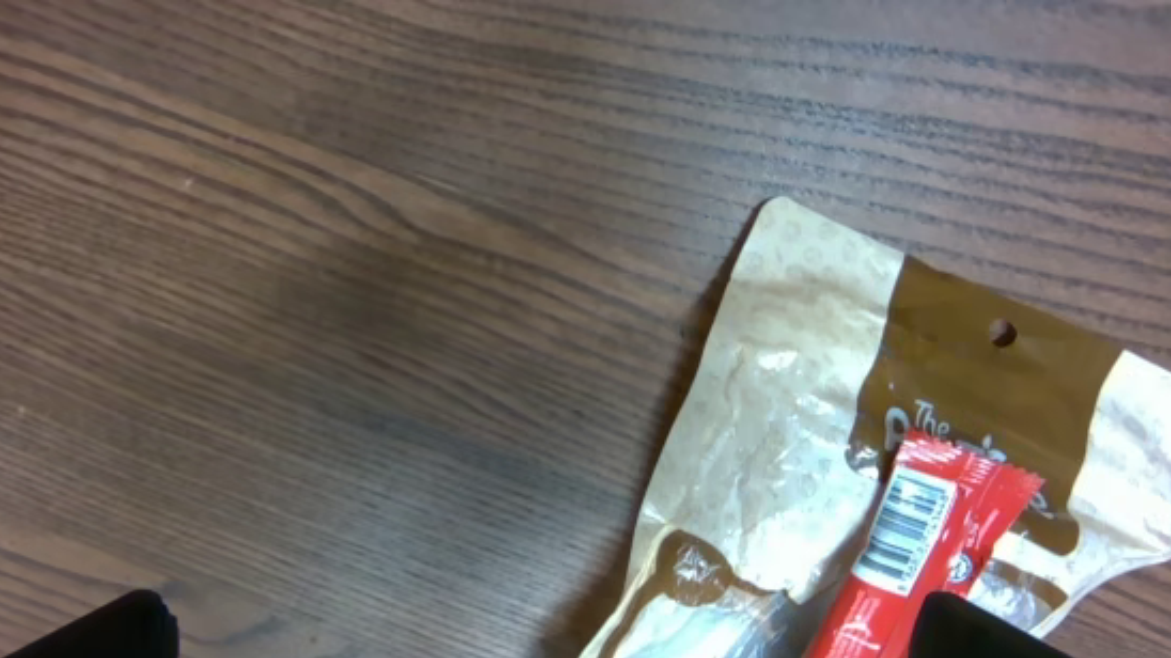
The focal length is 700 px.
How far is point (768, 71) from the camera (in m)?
0.188
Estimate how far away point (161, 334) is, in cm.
22.4
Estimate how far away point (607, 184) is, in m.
0.200
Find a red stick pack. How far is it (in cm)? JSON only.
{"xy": [958, 494], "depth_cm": 17.6}
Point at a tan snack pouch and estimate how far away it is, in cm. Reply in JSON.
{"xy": [866, 349], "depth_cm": 19.4}
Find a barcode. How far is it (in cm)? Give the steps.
Location: (915, 505)
Edge pixels: (880, 586), (927, 476)
Apparent size = √((927 - 880)² + (586 - 476)²) = 120 px
Physical size ≈ 3.2 cm
Depth = focal length × physical size / apparent size = 700 × 3.2 / 120 = 18.7 cm
